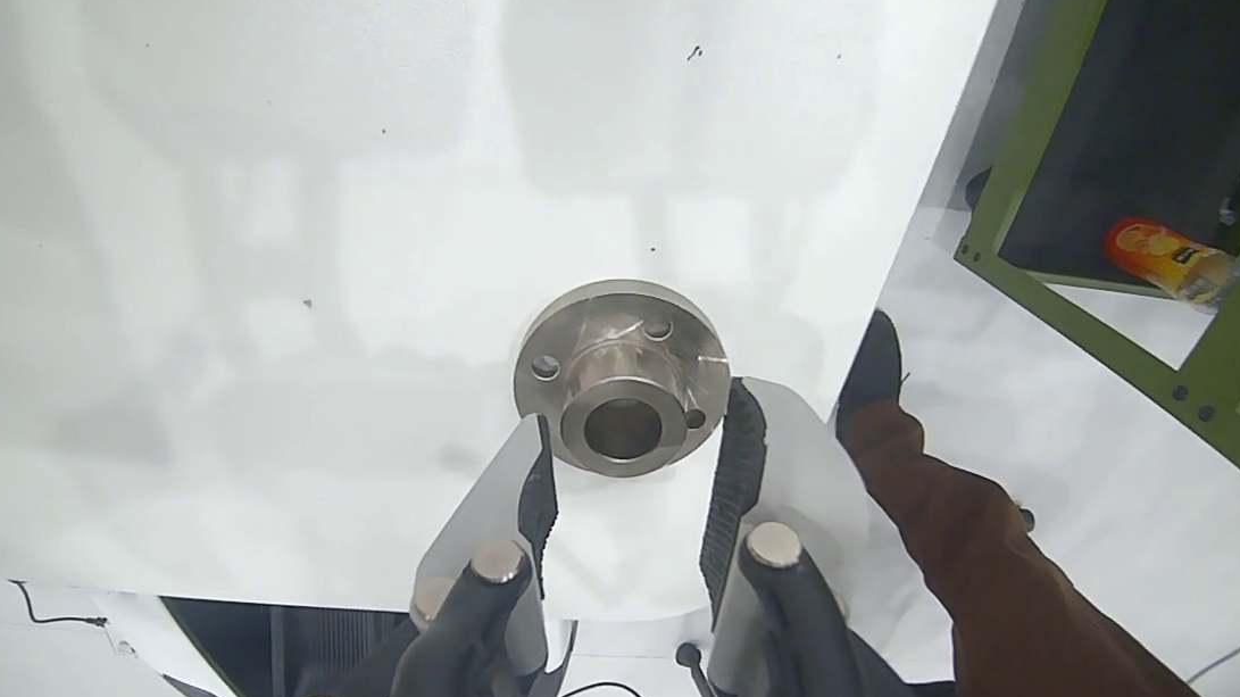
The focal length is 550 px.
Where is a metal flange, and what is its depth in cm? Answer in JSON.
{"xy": [615, 325], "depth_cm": 13.3}
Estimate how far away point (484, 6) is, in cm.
9.8
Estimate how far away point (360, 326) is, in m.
0.137
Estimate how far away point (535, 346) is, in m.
0.135
